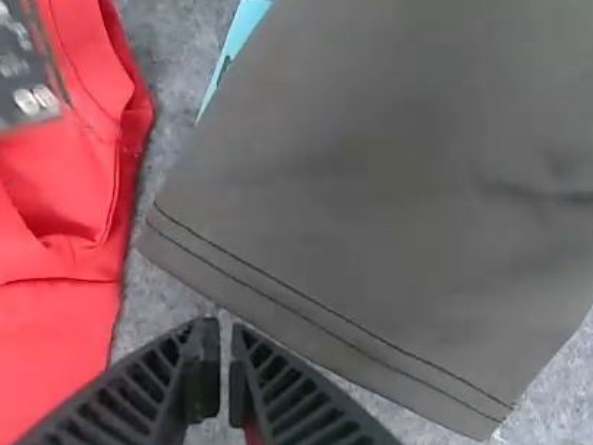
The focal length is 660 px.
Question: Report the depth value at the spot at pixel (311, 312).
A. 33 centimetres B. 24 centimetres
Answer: B. 24 centimetres

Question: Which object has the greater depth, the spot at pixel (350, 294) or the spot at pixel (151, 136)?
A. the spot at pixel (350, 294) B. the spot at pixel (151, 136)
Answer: B. the spot at pixel (151, 136)

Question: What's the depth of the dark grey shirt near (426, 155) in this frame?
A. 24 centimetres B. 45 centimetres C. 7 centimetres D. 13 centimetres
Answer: A. 24 centimetres

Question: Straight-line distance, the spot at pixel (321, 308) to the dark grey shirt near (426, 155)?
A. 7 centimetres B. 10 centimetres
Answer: A. 7 centimetres

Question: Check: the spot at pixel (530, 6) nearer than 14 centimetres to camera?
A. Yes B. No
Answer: B. No

